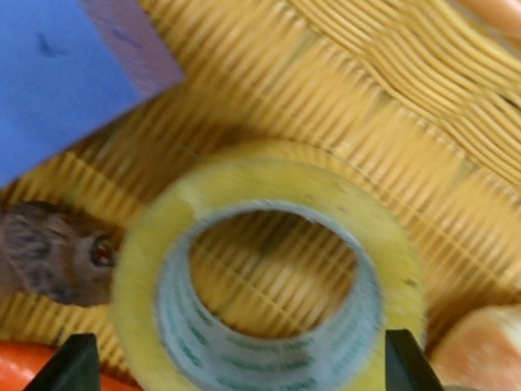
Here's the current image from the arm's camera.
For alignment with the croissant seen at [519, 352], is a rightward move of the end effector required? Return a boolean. True
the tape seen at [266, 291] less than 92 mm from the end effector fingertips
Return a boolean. True
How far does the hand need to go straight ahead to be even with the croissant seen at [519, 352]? 20 mm
